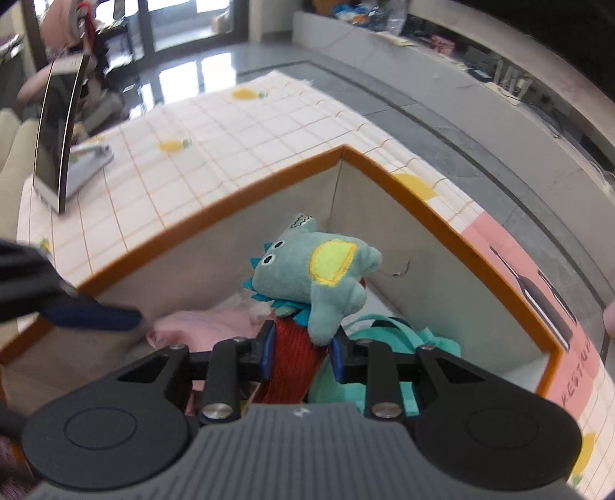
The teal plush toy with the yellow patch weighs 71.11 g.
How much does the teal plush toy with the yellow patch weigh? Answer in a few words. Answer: 71.11 g
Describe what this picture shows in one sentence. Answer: A dark gripper reaches into an open box of soft toys, with a teal plush on top, on a table with a checked cloth in an indoor room.
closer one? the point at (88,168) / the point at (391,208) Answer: the point at (391,208)
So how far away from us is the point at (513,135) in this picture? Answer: ~1.019 metres
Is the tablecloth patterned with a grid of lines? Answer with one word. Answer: Yes
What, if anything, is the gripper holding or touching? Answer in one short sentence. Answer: The gripper's jaws are around a teal plush toy and a red item below it.
